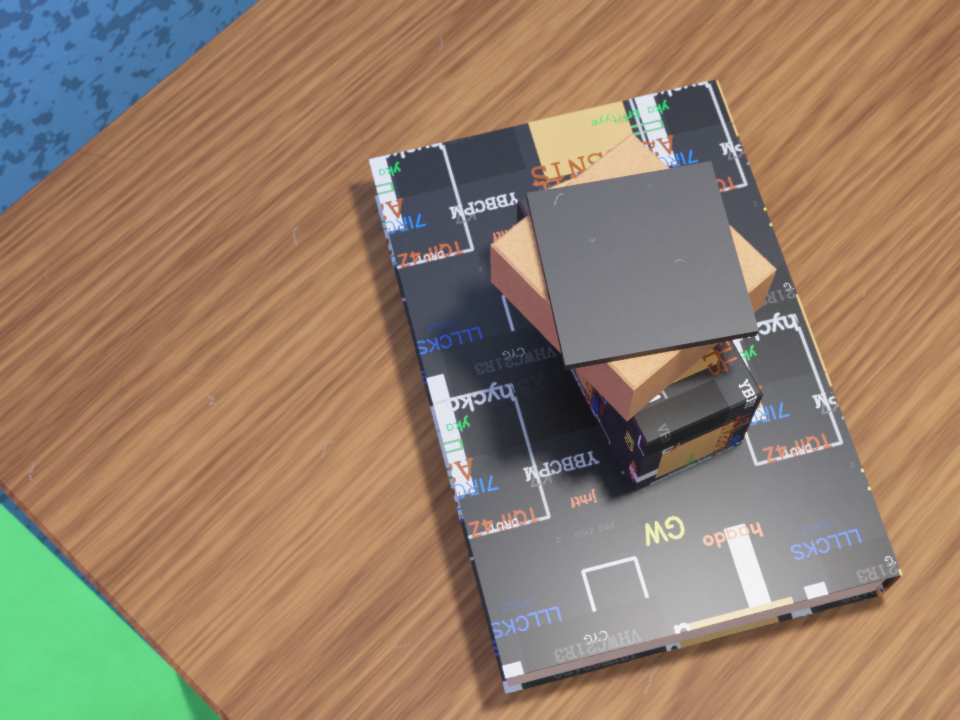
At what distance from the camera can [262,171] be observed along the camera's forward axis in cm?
58.4

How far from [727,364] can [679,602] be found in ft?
0.26

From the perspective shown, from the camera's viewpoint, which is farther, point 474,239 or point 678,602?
point 474,239

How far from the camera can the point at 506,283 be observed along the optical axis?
0.47 metres

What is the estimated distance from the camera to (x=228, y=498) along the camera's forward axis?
53.4cm

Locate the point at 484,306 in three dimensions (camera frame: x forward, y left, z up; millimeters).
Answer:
(530, -2, 19)

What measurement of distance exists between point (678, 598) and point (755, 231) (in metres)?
0.14

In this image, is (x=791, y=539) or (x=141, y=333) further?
(x=141, y=333)

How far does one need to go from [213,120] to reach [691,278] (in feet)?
0.77

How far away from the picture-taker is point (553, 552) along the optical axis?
0.50m

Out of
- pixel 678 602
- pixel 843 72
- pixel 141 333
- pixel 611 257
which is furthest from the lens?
pixel 843 72

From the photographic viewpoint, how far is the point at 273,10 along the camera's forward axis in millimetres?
612

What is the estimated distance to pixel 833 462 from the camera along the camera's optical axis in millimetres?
506

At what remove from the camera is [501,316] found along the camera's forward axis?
0.53 metres

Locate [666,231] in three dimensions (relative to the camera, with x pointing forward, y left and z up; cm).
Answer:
(45.1, -5.6, 3.8)

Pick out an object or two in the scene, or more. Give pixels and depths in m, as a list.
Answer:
- book [549, 454]: 0.508 m

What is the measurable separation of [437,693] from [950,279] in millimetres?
242

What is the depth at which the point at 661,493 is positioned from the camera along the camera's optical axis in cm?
50.3
